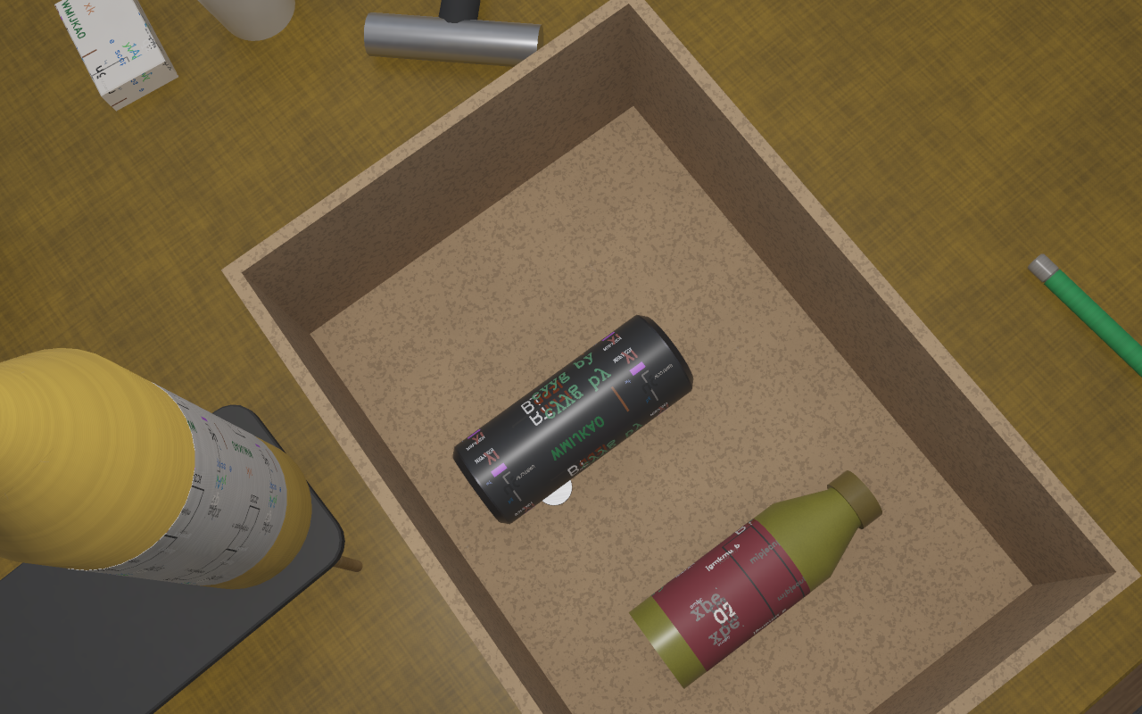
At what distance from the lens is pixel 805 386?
0.66m

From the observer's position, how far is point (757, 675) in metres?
0.62

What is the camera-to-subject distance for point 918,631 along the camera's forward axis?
0.62m

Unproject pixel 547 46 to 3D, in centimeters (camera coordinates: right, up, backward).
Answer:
(-1.2, 16.2, -59.2)

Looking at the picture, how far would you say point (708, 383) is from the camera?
0.66 meters

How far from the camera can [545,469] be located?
23.96 inches

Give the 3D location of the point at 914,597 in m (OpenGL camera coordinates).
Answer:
(0.189, -0.132, -0.623)

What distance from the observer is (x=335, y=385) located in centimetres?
62.6

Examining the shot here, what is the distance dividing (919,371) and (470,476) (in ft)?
0.78

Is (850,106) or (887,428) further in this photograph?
(850,106)

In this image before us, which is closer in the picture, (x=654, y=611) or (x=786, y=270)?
(x=654, y=611)

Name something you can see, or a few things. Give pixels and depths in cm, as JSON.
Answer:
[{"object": "bottle", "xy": [753, 577], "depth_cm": 58.4}, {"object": "hammer", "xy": [451, 37], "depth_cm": 70.4}]

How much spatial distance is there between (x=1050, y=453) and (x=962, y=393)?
14.3cm

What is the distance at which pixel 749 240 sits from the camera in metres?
0.67

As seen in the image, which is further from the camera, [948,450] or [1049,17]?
[1049,17]

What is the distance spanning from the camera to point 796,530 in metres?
0.59

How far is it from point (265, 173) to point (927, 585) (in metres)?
0.47

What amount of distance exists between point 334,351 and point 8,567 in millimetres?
228
